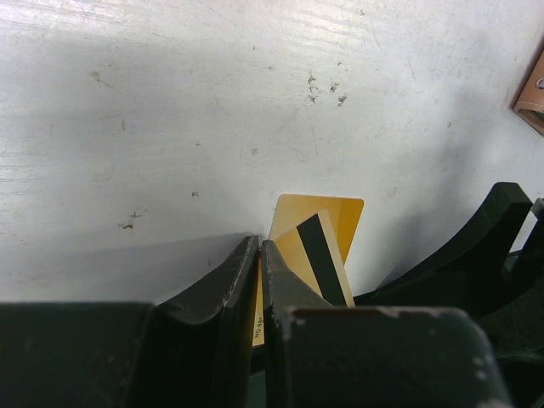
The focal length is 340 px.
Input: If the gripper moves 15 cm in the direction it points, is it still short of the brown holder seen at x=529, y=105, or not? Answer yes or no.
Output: No
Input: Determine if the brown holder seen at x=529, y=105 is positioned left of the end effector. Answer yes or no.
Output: No
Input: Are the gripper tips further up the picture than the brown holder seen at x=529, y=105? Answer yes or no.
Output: No
